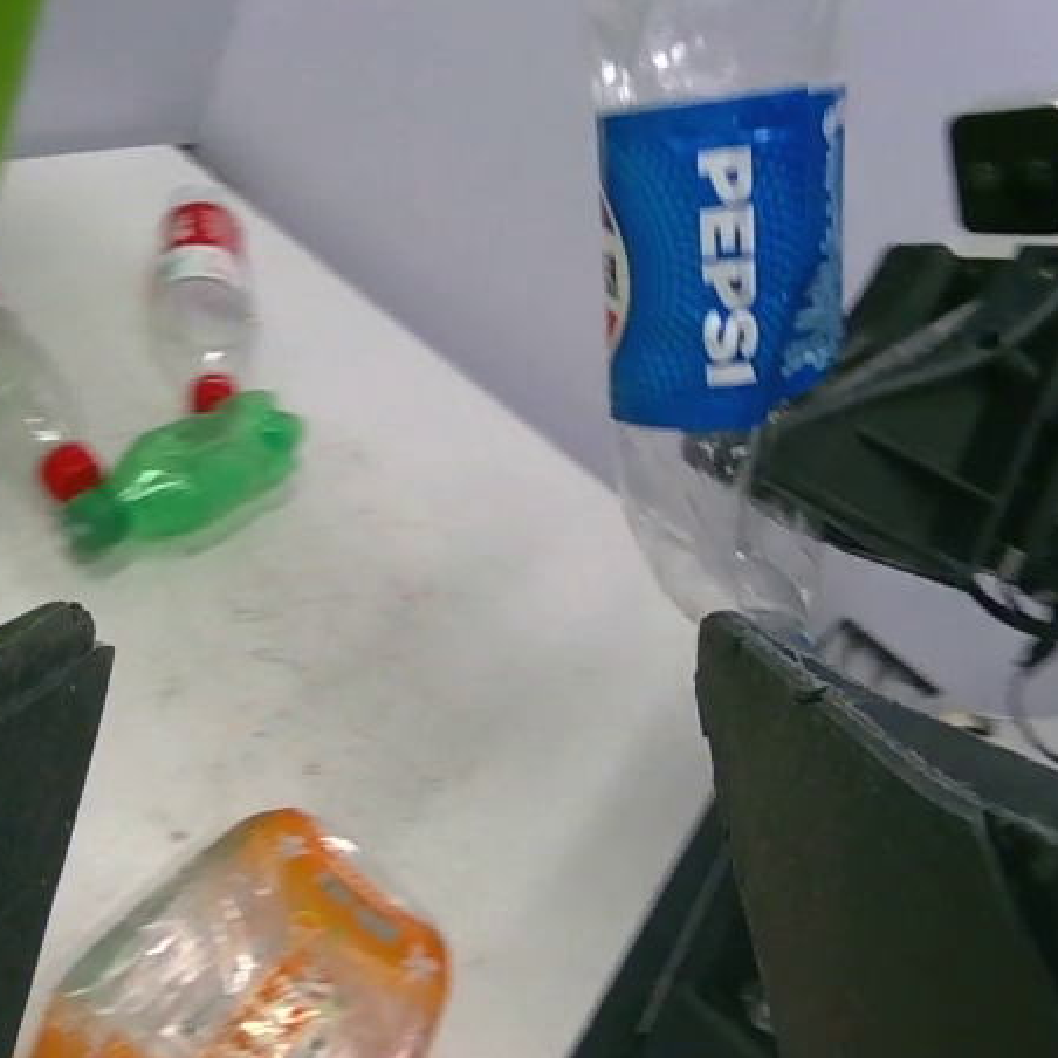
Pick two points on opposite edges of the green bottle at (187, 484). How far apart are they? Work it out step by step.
Physical span ≈ 6.2 cm
Edges: (163, 427), (206, 528)
Span in pixels = √((206 - 163)² + (528 - 427)²) = 110 px
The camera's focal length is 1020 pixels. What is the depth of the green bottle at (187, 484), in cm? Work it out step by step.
Depth = focal length · physical span / span in pixels = 1020 · 6.2 / 110 = 57.5 cm
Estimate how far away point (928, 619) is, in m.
0.782
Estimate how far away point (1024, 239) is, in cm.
32.2
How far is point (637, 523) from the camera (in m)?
0.278
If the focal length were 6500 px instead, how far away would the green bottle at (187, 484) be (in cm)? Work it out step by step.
Depth = focal length · physical span / span in pixels = 6500 · 6.2 / 110 = 366.4 cm
